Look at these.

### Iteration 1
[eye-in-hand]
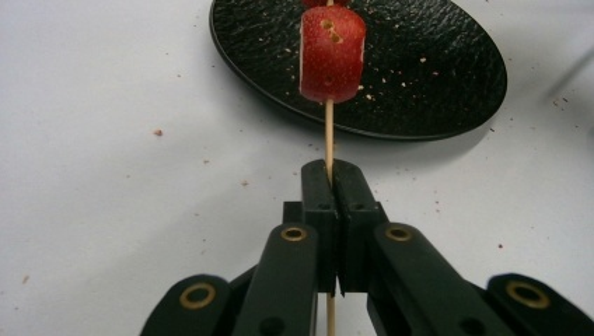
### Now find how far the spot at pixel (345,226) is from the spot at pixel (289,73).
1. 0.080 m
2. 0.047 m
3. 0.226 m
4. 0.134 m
4


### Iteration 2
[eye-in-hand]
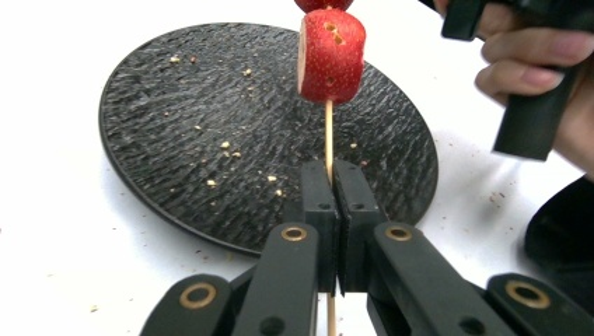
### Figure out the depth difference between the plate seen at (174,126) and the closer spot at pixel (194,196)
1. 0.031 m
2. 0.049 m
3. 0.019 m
1

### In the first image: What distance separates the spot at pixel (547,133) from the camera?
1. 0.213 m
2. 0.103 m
1

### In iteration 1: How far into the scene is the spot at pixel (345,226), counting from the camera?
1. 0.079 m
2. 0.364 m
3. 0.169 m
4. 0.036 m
1


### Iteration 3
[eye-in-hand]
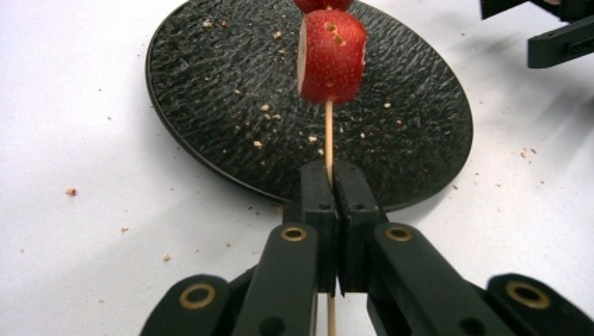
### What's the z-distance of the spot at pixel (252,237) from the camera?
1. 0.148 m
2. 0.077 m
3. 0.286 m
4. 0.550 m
1


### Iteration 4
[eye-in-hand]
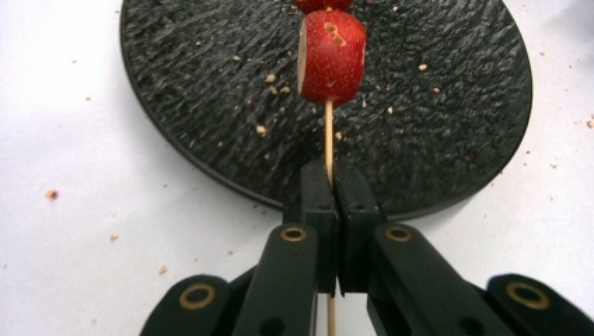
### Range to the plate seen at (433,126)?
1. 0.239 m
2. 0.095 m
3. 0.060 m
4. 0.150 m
4

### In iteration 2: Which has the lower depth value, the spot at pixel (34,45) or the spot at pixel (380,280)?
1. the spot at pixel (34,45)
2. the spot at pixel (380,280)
2

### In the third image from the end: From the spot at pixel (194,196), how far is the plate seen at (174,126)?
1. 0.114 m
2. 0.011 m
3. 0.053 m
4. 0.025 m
3

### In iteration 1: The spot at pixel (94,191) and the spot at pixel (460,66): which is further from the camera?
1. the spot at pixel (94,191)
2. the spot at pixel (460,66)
2

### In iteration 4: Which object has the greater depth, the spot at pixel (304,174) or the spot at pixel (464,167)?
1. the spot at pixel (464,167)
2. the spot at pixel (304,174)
1

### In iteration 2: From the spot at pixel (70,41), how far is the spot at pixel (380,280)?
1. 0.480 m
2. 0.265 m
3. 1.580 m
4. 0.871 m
2

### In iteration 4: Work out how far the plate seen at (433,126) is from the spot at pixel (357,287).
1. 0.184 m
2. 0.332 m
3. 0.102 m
3

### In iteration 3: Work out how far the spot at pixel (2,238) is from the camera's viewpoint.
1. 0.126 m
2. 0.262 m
1

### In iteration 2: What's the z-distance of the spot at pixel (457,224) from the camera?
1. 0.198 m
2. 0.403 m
1

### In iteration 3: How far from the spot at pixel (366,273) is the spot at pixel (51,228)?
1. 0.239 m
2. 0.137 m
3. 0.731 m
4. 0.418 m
2

